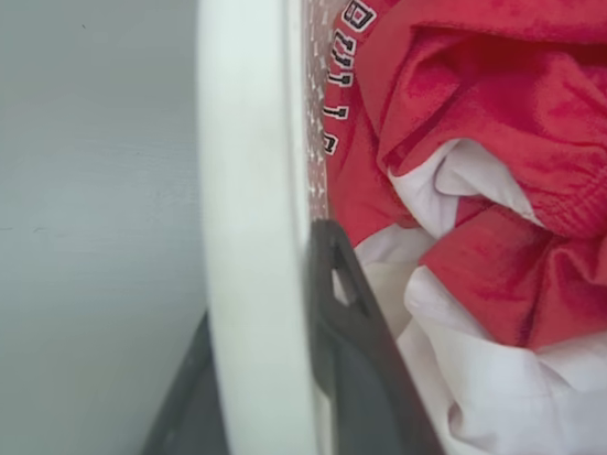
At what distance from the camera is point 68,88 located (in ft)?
1.115

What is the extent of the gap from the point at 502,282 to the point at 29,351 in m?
0.296

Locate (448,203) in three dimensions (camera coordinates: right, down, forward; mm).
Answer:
(48, -8, 179)

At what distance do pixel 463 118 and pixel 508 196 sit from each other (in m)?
0.027

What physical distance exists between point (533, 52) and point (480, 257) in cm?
6.4

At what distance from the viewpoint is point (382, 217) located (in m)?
0.184

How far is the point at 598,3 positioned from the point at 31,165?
1.047 feet

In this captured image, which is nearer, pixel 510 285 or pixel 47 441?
pixel 510 285

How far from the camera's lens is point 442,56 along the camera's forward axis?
163 millimetres

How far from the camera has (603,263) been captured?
0.509ft

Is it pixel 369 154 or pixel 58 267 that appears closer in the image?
pixel 369 154

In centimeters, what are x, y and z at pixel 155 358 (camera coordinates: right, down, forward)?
(-9.7, 8.6, 35.1)

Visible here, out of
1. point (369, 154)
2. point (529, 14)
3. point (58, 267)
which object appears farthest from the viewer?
point (58, 267)

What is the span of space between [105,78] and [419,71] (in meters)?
0.249

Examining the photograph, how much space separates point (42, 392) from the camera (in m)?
0.339

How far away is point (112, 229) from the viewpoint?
0.344 meters

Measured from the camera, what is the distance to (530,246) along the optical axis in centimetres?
17.2

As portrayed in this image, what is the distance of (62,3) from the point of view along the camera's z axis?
1.112 feet

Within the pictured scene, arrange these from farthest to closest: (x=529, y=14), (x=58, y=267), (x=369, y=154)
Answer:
1. (x=58, y=267)
2. (x=369, y=154)
3. (x=529, y=14)

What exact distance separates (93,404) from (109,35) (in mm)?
241

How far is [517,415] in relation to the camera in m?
0.160

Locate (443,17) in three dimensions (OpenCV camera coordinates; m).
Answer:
(0.038, -0.058, 0.147)

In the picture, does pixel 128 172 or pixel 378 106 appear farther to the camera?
pixel 128 172
